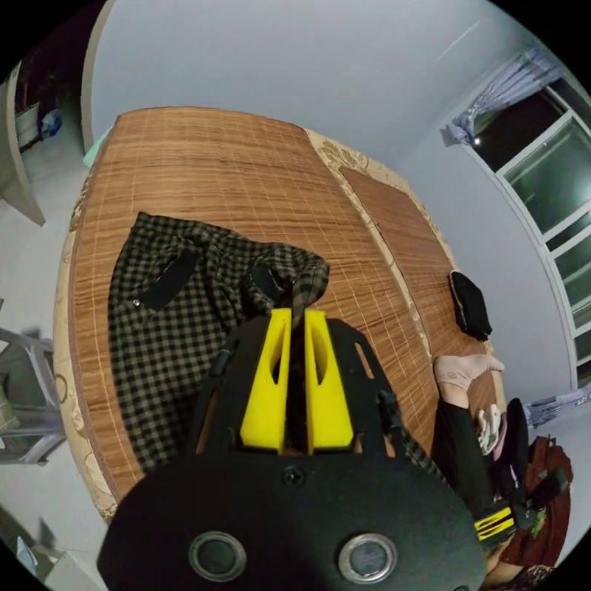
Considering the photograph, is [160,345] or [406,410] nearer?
[160,345]

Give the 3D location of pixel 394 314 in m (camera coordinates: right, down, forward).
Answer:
(0.273, 0.049, 0.537)

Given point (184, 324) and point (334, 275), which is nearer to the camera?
point (184, 324)

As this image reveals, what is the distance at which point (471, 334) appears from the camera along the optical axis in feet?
2.529

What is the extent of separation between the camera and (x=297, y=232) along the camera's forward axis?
1.621 feet

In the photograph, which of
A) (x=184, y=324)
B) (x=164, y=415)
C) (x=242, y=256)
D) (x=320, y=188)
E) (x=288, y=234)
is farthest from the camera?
(x=320, y=188)

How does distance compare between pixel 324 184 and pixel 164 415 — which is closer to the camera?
pixel 164 415

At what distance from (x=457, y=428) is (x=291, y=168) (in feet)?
3.021

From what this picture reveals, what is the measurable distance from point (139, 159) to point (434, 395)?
3.430ft

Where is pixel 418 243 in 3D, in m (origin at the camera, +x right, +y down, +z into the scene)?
(0.559, -0.245, 0.847)

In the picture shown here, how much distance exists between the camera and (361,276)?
53.4cm

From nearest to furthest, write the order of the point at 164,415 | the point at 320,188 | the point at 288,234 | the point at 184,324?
the point at 164,415
the point at 184,324
the point at 288,234
the point at 320,188

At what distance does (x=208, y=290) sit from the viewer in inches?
12.40

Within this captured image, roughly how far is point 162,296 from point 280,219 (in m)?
0.321

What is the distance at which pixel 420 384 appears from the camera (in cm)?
48.3

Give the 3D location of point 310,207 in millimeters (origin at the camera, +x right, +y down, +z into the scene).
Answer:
(41, -248, 563)

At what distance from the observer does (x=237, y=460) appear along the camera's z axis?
4.5 centimetres

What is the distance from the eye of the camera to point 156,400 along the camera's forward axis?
223mm

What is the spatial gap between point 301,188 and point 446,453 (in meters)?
0.849

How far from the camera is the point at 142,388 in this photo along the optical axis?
0.720 ft

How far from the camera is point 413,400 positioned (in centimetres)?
44.9

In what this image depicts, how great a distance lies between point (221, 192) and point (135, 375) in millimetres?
418

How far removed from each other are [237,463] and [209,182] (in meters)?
0.546
